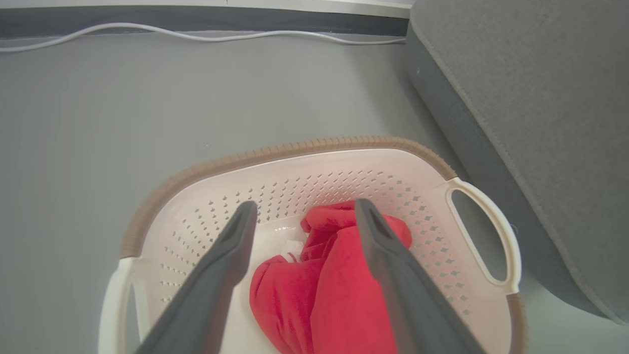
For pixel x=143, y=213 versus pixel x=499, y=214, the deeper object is pixel x=499, y=214.
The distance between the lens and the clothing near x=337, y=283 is 213 mm.
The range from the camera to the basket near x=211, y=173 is 188 mm.
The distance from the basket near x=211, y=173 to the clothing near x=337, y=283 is 141 mm.
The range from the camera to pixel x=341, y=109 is 464 mm.
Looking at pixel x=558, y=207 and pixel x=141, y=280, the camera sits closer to pixel x=141, y=280.
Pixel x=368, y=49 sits 567 mm from the camera.
